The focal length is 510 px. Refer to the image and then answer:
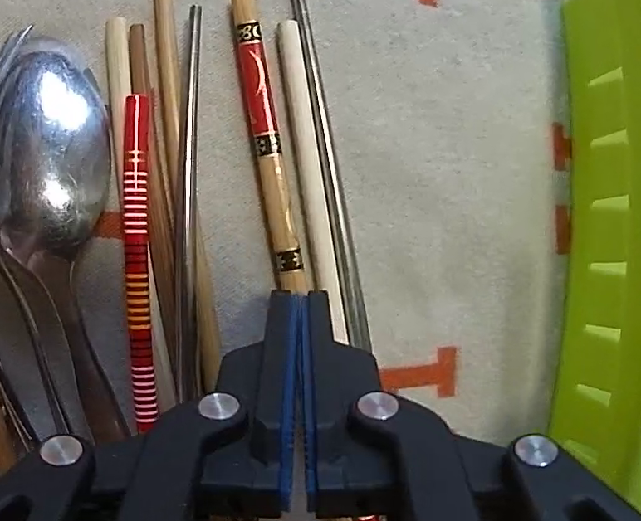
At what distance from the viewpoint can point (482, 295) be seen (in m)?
0.155

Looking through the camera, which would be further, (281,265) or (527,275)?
(527,275)

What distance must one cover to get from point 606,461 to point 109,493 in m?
0.138

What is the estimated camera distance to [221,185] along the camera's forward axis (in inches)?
5.15

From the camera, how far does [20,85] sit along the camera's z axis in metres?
0.111

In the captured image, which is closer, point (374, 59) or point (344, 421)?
point (344, 421)

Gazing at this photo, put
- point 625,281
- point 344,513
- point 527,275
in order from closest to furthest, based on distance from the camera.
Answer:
point 344,513, point 625,281, point 527,275

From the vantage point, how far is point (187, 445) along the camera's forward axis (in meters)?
0.072

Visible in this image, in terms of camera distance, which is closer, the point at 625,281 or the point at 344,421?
the point at 344,421

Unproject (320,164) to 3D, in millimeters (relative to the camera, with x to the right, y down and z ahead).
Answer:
(0, -26, 136)

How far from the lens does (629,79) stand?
5.20 inches

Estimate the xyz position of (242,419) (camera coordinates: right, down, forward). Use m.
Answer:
(-0.012, 0.026, 0.079)

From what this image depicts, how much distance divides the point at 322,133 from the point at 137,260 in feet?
0.195

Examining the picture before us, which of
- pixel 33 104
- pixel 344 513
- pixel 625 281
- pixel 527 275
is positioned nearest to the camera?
pixel 344 513

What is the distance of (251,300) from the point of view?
0.135 m

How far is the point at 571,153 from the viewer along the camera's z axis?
0.531 feet

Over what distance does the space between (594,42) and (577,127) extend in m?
0.030

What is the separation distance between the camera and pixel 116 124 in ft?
0.396

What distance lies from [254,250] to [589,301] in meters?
0.107

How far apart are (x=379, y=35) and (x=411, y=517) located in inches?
5.05

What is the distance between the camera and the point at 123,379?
0.129m

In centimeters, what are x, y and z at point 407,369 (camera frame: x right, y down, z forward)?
(2.6, 3.3, 15.0)

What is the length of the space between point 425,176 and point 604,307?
7.1 centimetres
